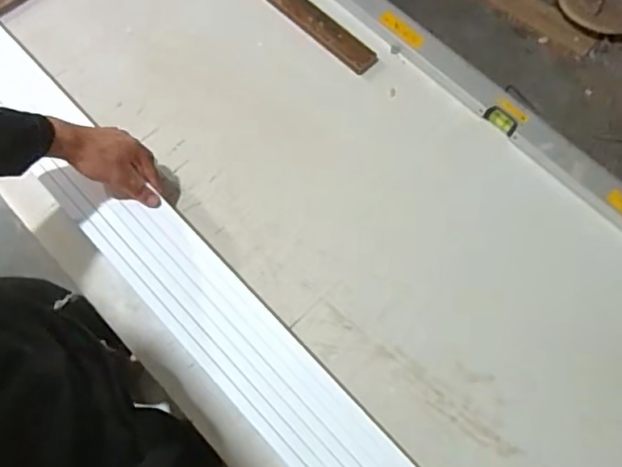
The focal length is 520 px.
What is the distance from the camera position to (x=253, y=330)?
0.65 meters

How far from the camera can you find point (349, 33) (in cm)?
87.2

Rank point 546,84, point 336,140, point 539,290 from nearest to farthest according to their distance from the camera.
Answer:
point 539,290 < point 336,140 < point 546,84

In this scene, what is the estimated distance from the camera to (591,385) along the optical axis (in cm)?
69.9

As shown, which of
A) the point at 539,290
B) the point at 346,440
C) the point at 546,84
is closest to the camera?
the point at 346,440

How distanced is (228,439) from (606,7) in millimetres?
2050

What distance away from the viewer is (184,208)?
0.75 meters

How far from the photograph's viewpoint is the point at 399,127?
2.738ft

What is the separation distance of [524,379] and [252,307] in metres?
0.38

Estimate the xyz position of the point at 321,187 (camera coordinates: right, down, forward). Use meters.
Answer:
(0.014, -0.068, 0.795)

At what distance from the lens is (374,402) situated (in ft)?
2.23

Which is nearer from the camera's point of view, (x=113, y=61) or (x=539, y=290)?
(x=539, y=290)

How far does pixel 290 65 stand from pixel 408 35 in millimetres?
196

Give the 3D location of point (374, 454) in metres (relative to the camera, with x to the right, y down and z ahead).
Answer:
(0.074, 0.260, 0.607)

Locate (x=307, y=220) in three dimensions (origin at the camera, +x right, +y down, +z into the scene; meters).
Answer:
(-0.006, -0.017, 0.773)

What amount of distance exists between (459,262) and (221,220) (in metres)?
0.35

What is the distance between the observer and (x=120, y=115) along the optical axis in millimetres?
794

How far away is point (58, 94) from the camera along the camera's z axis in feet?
2.62

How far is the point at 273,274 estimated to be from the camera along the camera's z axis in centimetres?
73.0

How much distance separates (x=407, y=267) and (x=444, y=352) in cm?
12.9

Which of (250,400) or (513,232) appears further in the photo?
(513,232)

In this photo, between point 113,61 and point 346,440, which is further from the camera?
point 113,61

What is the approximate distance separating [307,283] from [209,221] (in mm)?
168
